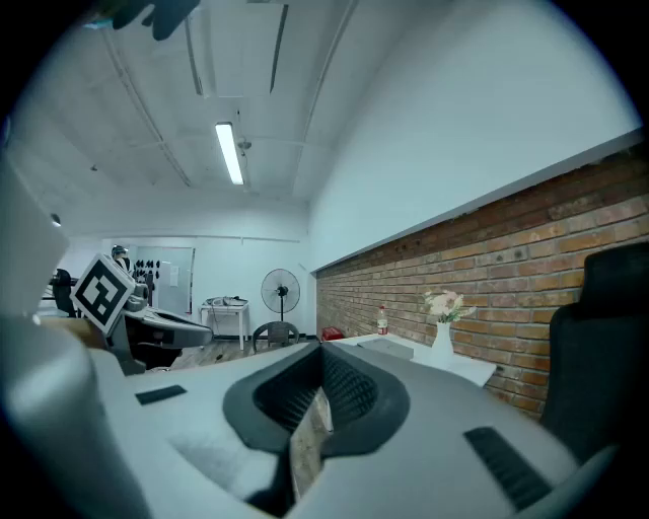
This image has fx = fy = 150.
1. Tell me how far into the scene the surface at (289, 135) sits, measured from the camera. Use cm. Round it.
It's 171 cm away.
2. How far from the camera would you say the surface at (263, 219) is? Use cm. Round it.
314 cm or so.
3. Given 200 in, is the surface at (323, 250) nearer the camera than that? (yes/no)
Yes
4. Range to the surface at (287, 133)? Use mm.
1676 mm or so.
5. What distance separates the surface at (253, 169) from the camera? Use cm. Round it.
Depth: 242 cm.
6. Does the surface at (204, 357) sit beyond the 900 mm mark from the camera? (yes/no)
Yes
